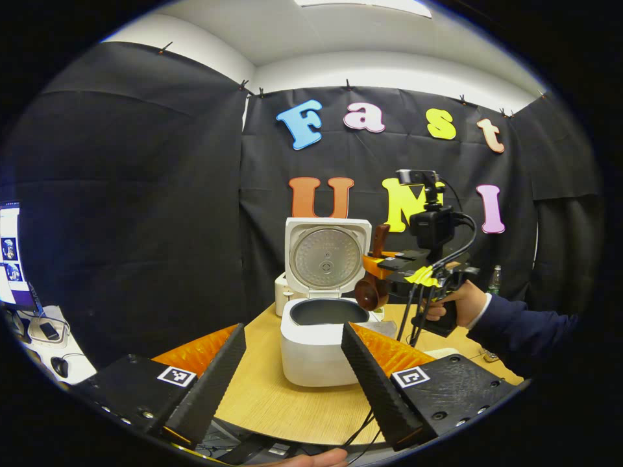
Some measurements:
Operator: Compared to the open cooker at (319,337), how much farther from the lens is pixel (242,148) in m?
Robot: Roughly 0.708 m farther from the camera.
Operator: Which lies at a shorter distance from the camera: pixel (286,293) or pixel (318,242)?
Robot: Pixel (318,242) is the nearer one.
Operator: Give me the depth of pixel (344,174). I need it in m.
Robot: Depth: 0.978 m.
